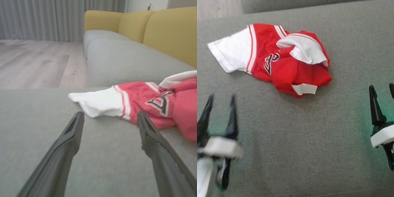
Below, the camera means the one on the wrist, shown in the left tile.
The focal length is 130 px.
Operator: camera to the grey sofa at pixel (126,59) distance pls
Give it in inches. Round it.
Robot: 27in
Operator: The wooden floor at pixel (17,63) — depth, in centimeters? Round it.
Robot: 173cm
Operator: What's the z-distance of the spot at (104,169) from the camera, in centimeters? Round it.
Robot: 15cm
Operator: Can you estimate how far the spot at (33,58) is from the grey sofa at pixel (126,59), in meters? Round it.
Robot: 1.65m
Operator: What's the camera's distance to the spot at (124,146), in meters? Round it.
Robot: 0.18m
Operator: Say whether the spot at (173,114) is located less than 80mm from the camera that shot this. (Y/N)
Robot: N
